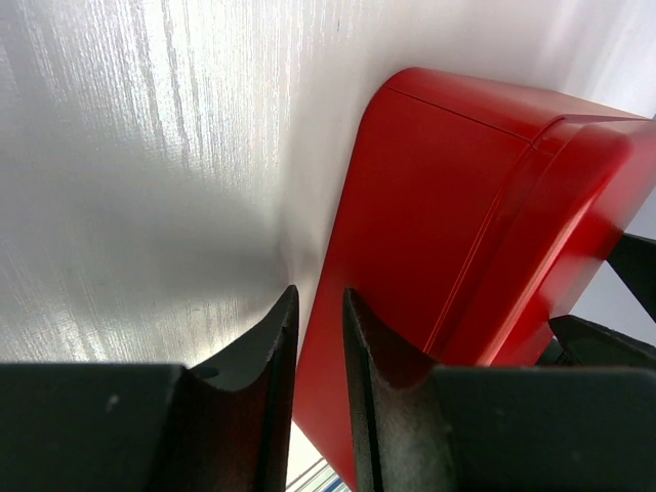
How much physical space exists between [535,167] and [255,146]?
2.84 inches

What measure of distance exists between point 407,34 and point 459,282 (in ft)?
0.26

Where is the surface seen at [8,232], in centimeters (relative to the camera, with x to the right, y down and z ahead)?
(-6.4, -0.3, 7.9)

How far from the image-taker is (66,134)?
78 mm

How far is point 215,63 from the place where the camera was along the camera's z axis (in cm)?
9.0

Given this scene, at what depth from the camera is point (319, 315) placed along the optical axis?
167 mm

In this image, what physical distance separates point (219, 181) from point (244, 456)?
2.79 inches

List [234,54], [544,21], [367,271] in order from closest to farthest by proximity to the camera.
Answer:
1. [234,54]
2. [367,271]
3. [544,21]

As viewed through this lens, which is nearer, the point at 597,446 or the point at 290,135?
the point at 597,446

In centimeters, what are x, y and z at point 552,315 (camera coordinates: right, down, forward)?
(10.1, 3.0, 18.0)

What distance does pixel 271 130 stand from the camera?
11.1 centimetres

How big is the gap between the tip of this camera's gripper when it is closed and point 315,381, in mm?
50

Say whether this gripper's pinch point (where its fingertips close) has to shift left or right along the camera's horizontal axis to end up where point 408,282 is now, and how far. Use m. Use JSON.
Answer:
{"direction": "right", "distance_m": 0.029}

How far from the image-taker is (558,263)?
10.7 centimetres

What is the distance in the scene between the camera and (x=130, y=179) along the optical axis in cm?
9.1

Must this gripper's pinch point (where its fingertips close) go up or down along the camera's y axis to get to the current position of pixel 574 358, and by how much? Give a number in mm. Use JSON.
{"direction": "down", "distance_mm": 35}

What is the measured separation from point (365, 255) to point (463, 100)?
58mm

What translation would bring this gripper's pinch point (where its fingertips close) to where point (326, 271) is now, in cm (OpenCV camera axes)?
(0.2, -0.9, 0.9)

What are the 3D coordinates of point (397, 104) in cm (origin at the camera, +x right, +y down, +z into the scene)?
(2.1, -4.4, 12.2)

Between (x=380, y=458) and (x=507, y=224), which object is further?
(x=507, y=224)

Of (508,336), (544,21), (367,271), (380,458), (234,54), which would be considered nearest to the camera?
(380,458)

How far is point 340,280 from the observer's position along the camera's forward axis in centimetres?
15.3

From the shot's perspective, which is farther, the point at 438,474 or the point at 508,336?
the point at 508,336

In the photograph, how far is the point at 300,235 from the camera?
142mm

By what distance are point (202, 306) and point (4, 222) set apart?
0.195 feet

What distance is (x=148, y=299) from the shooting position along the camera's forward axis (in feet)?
0.36

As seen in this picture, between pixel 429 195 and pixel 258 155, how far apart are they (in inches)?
1.98
